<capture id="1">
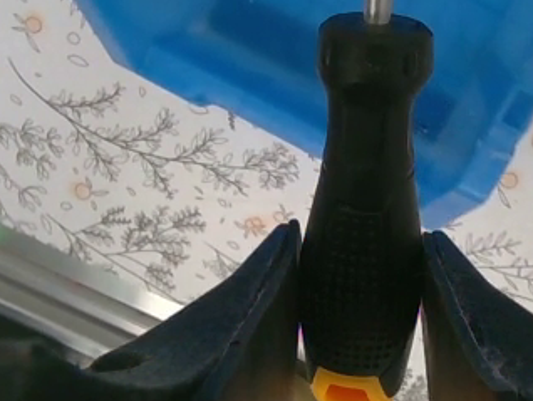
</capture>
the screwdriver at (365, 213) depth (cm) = 12
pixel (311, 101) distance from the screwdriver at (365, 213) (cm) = 17
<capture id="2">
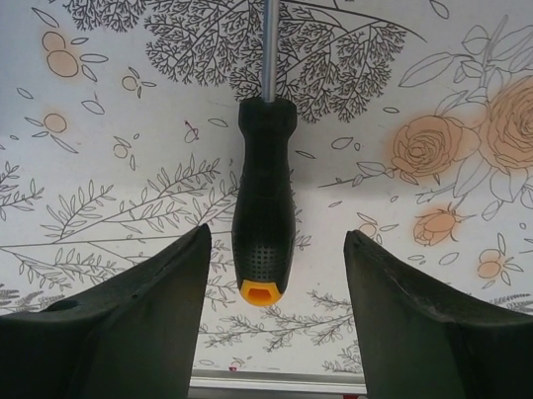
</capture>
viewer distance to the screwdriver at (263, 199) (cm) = 14
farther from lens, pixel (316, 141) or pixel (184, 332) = pixel (316, 141)
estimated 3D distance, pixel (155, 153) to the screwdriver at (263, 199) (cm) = 5
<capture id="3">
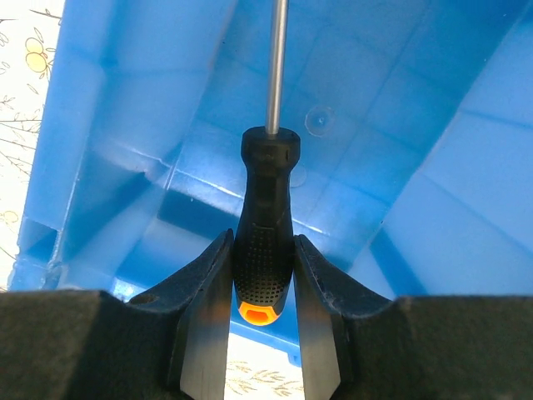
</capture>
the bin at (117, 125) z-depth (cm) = 9
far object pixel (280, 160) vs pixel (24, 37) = pixel (24, 37)
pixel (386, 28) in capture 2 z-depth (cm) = 13
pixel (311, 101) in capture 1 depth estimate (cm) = 29
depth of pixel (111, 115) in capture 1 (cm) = 36
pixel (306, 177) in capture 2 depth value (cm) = 16
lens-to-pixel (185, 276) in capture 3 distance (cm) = 9
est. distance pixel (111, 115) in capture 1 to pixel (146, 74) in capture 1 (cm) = 8
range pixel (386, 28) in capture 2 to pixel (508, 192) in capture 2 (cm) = 9
